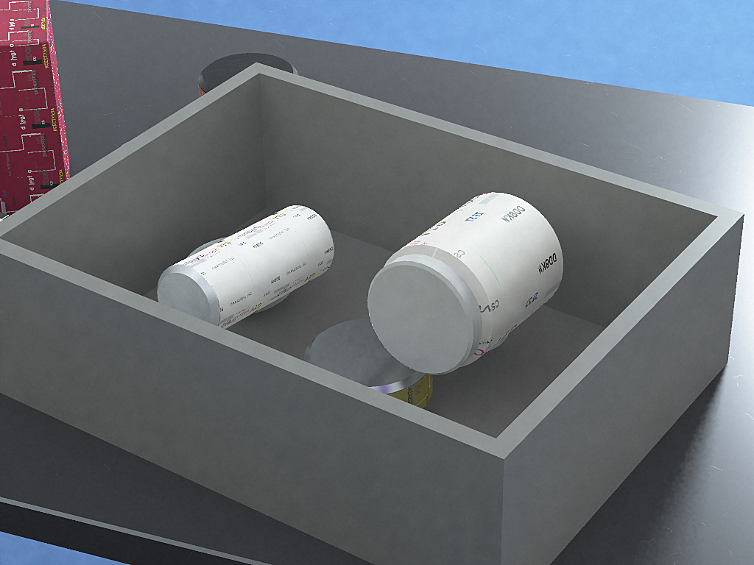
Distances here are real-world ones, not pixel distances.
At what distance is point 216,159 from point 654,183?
0.355 m

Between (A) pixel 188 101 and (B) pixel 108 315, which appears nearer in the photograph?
(B) pixel 108 315

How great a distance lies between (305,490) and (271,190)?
1.241ft

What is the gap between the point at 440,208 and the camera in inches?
51.58

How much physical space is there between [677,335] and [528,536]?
185mm

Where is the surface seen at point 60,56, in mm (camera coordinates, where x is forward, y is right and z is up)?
(1648, -288, 206)

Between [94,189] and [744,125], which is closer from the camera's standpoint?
[94,189]

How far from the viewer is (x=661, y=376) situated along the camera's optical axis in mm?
1138

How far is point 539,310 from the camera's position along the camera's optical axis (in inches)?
50.85

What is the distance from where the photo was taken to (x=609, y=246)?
1.236 m

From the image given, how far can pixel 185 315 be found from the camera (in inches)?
42.84

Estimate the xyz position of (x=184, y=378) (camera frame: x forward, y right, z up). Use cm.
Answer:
(110.0, -11.7, -5.8)

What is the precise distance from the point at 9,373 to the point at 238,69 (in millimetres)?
432

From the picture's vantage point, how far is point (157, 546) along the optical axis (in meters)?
1.105

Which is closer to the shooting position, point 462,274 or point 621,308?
point 462,274

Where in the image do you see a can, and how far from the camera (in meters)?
(249, 268), 1.193 meters

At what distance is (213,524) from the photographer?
1111mm

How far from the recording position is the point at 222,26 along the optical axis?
5.555 ft
